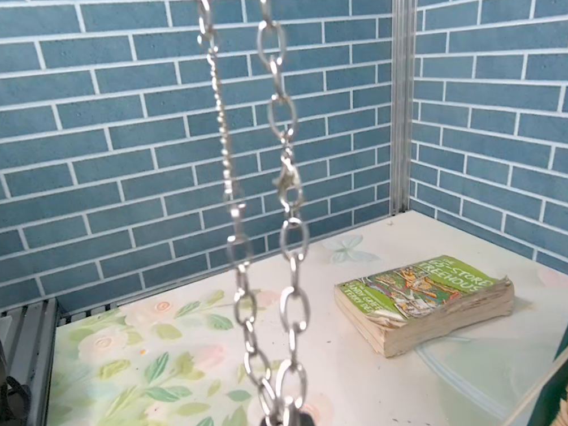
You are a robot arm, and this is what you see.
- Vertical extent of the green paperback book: 1.8 inches
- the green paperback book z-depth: 19.0 inches
